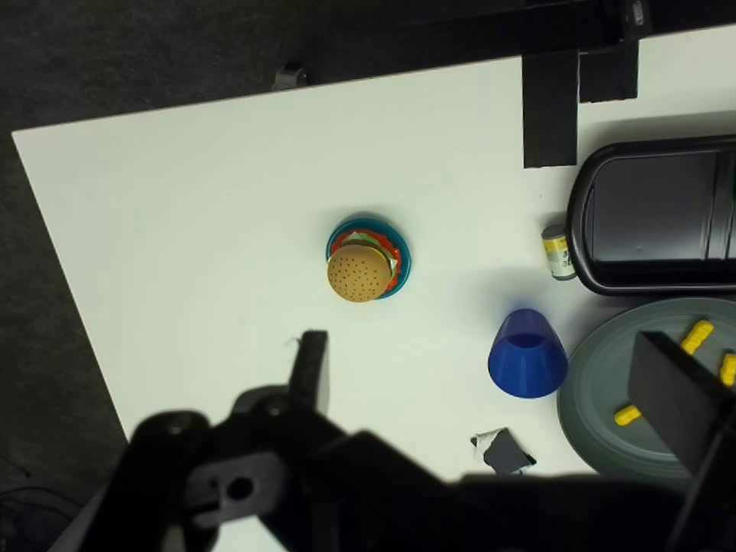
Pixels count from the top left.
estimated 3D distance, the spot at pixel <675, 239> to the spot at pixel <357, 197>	0.329 m
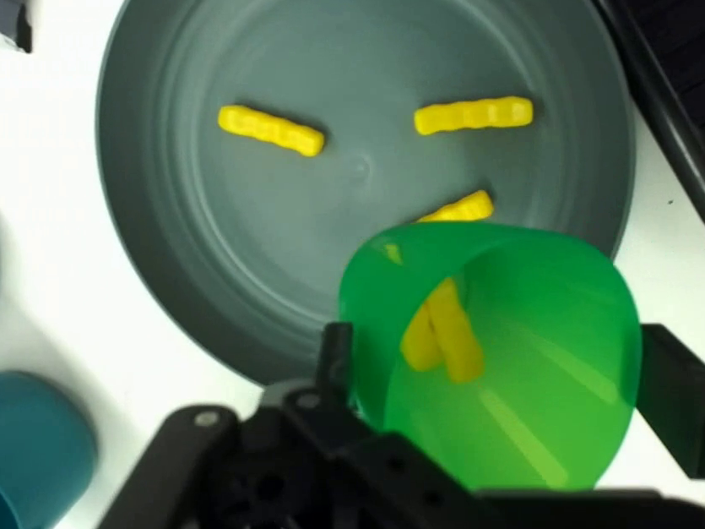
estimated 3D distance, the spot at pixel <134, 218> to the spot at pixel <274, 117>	0.091 m
